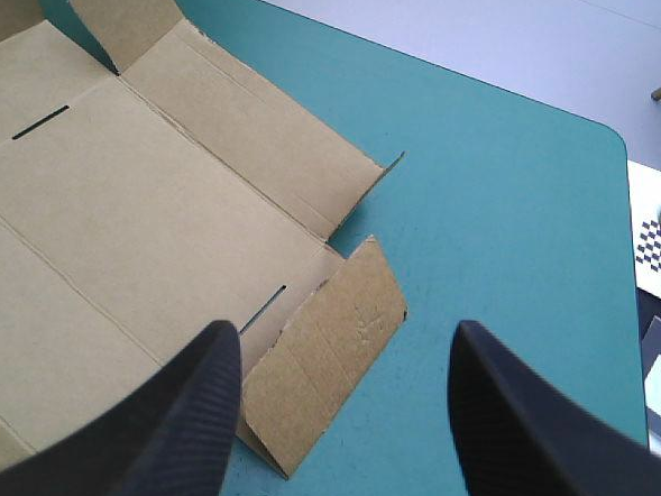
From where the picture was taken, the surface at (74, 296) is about 46cm away.
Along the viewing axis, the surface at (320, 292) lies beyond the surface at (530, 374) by 34cm.
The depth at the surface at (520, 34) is 167cm.
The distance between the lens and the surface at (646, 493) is 6cm.
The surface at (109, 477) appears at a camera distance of 7cm.
